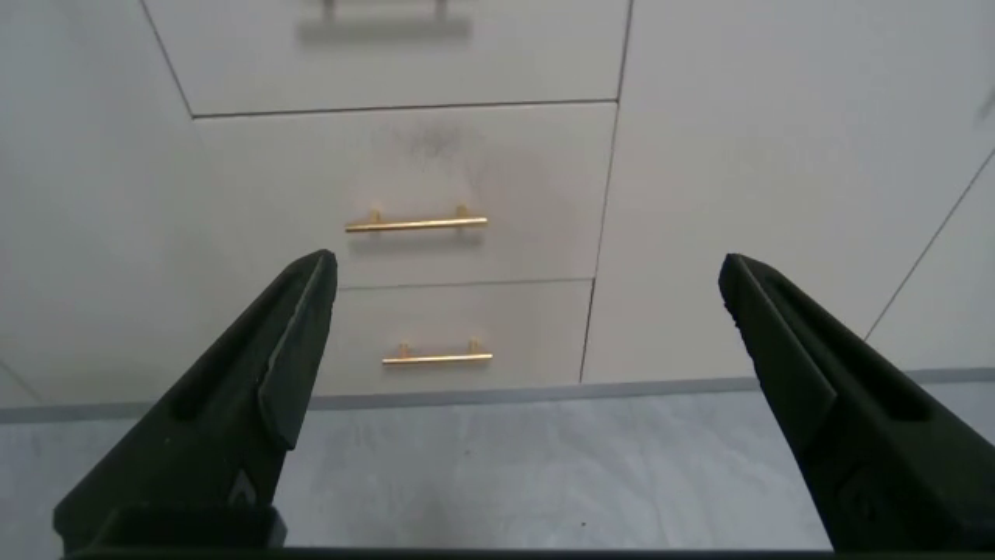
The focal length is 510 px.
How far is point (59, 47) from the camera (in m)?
0.435
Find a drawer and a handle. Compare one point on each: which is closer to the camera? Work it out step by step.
Drawer: pixel (268, 55), depth ≈ 44.3 cm
Handle: pixel (464, 220), depth ≈ 55.9 cm
Comparison: 44.3 < 55.9
Closer: drawer
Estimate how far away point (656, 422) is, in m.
0.794
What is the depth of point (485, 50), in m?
0.447
